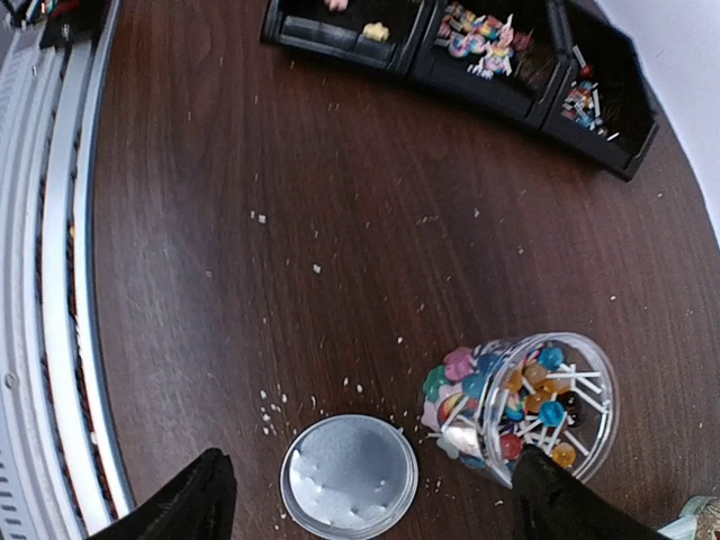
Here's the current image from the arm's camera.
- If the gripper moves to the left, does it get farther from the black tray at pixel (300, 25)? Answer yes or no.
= no
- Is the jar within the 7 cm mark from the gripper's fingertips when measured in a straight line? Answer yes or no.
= no
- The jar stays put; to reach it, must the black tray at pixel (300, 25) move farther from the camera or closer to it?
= closer
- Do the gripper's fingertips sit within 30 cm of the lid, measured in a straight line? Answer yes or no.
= yes
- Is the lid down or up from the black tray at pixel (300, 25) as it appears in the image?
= down
